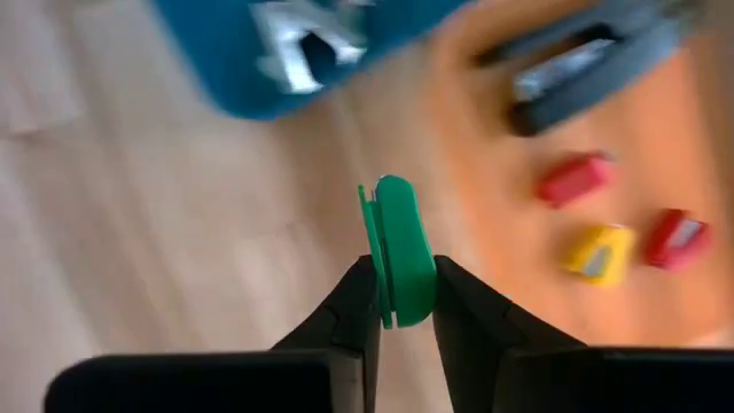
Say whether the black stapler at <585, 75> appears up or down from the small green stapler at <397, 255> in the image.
Up
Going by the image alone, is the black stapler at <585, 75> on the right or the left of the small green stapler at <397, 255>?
Right
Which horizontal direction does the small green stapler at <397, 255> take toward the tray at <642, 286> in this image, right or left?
Right
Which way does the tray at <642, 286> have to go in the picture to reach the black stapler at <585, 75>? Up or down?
Up
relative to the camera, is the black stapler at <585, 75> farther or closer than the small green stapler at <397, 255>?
Farther
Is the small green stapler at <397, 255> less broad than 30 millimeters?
Yes
